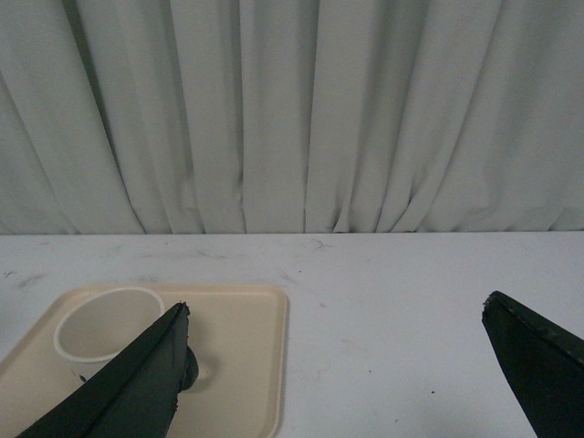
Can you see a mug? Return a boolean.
true
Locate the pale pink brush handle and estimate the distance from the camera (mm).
not in view
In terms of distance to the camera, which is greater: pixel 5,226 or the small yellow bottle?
not in the image
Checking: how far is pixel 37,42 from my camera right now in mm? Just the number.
446
